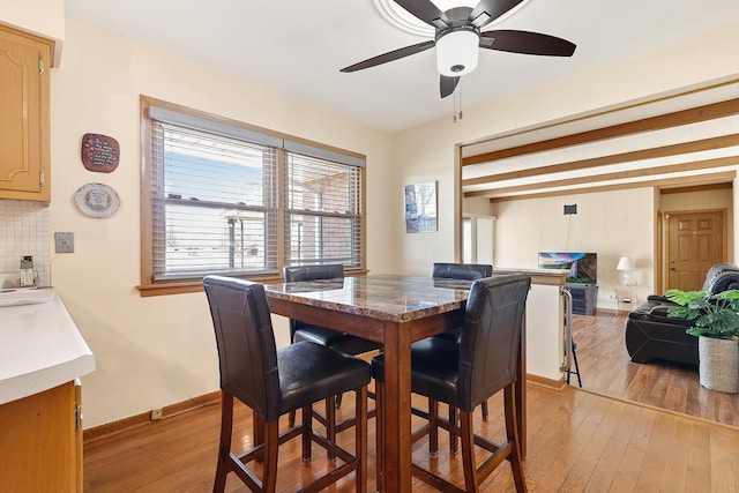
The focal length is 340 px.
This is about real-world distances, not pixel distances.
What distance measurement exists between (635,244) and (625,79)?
5278 millimetres

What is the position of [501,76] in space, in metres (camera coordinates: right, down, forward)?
(1.03, -1.33, 2.69)

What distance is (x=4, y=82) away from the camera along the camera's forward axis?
154cm

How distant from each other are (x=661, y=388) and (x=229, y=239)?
152 inches

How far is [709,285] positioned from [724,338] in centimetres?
135

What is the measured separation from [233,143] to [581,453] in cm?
307

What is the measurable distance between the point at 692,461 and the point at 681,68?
7.66 ft

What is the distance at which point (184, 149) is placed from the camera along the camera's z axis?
246 centimetres

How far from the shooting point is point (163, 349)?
2.32 m

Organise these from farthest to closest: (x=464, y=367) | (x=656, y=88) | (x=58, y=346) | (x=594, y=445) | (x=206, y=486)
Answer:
(x=656, y=88) → (x=594, y=445) → (x=206, y=486) → (x=464, y=367) → (x=58, y=346)

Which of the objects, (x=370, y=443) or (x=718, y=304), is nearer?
(x=370, y=443)

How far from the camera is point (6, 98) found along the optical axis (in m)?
1.54

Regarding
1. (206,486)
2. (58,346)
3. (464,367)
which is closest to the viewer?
(58,346)

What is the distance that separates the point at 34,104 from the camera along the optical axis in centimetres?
161

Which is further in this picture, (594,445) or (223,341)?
(594,445)

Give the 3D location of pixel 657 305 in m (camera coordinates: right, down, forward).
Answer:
(3.57, 0.73, 4.26)

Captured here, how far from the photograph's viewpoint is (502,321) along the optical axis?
1365 mm

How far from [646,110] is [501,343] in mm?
2944

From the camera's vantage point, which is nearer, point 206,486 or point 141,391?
point 206,486

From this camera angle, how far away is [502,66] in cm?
254

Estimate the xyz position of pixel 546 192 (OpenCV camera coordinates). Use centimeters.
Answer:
(384, -118, 746)

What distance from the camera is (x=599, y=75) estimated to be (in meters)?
2.55

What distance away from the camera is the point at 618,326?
5.59 m
